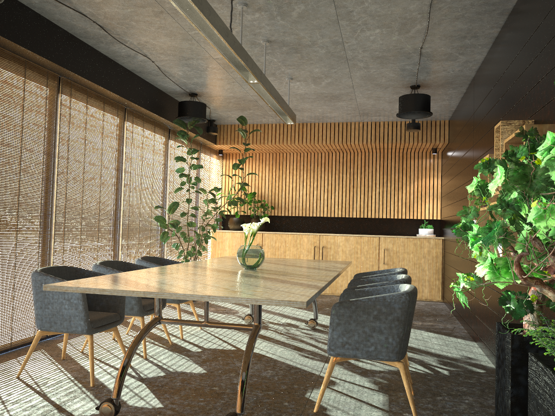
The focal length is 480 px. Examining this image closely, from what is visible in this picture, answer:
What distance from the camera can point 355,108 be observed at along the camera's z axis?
27.5ft

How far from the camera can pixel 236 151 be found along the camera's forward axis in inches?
427

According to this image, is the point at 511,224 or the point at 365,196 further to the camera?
the point at 365,196

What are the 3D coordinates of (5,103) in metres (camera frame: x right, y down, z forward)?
(-2.74, -1.05, 4.85)

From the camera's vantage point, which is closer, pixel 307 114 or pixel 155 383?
pixel 155 383

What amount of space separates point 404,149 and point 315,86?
3.52 meters

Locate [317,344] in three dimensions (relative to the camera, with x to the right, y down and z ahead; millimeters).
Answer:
(472, 1614, 5691)

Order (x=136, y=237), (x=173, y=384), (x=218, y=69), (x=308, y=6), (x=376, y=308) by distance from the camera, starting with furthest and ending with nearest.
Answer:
(x=136, y=237), (x=218, y=69), (x=308, y=6), (x=173, y=384), (x=376, y=308)

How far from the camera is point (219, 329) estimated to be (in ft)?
20.9

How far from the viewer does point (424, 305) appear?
8.98 meters

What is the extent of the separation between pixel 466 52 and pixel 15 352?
5.97 m

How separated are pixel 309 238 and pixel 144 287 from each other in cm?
698

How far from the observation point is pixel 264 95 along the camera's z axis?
553cm

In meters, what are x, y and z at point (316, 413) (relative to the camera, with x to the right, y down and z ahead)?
(0.29, 1.52, 3.55)

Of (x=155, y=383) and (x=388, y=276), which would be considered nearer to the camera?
(x=155, y=383)

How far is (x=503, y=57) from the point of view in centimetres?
483

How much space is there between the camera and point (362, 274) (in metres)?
5.91

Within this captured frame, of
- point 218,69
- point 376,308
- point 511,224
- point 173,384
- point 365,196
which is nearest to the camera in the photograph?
point 511,224

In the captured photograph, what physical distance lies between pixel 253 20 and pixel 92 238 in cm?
348

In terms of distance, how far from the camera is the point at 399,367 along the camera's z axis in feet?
11.7

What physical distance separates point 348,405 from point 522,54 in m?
3.29

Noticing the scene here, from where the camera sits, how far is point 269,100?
5.76 m

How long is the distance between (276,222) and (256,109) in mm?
3215
